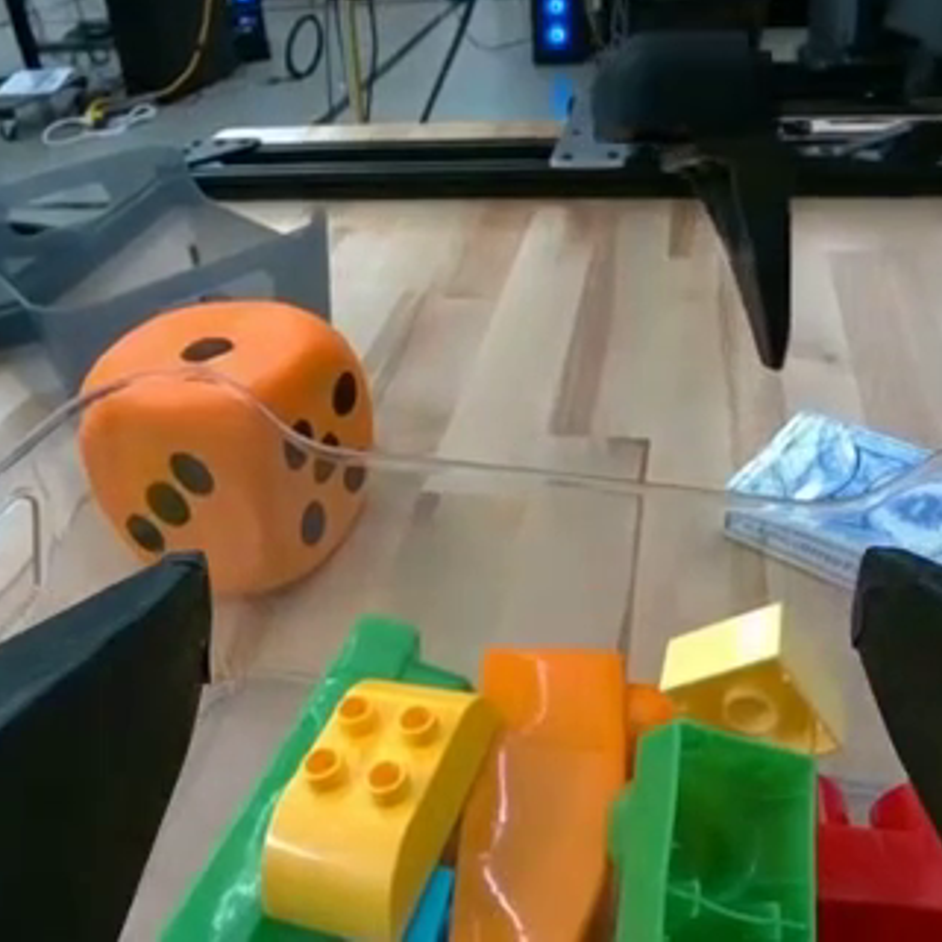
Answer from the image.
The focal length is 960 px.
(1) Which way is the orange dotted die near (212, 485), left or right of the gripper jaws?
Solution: left
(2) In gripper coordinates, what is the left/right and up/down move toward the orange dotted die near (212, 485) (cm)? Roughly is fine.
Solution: left by 9, then down by 7
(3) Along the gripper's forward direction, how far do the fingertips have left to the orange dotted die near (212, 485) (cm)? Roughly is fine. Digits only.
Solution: 18
